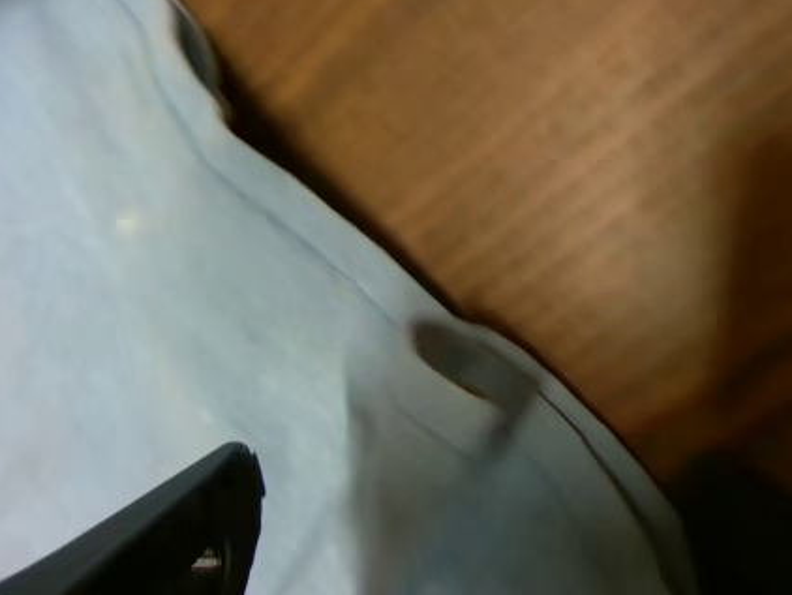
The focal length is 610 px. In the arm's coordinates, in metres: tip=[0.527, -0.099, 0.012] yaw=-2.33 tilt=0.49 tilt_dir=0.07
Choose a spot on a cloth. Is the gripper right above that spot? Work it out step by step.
Cloth: at (141, 310)
Spot straight below the gripper: (501, 440)
Offset right in the image ≈ -0.090 m
Offset up in the image ≈ 0.015 m
Image right, in the arm's axes = (cos(yaw), sin(yaw)) = (cos(-2.33), sin(-2.33)) = (-0.688, -0.725)
Image up, in the arm's axes = (-sin(yaw), cos(yaw)) = (0.725, -0.688)
Move = offset right × image right + offset up × image up = -0.090 × (-0.688, -0.725) + 0.015 × (0.725, -0.688) = (0.073, 0.055) m
Goal = tip + move = (0.527, -0.099) + (0.073, 0.055) = (0.600, -0.044) m
Length of the move = √(0.073² + 0.055²) = 0.091 m
Lined up (within 0.02 m)? 0.091 ≥ 0.02, so no
